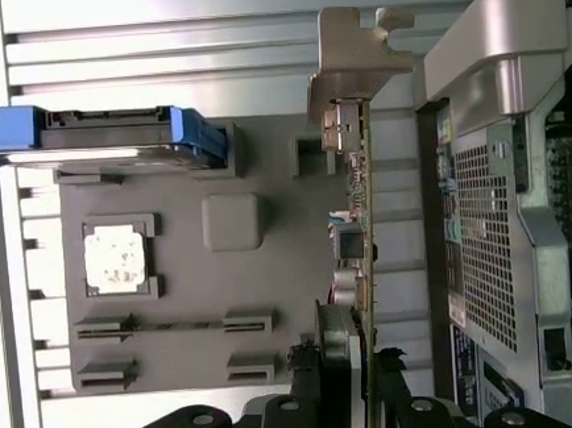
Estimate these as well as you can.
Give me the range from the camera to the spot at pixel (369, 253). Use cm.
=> 15.3 cm
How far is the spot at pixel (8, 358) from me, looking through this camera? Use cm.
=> 42.2 cm
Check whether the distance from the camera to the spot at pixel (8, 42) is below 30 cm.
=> no
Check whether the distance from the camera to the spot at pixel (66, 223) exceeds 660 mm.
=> no
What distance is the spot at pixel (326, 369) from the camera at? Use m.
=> 0.139 m
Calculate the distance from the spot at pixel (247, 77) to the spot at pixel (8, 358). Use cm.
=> 29.2 cm
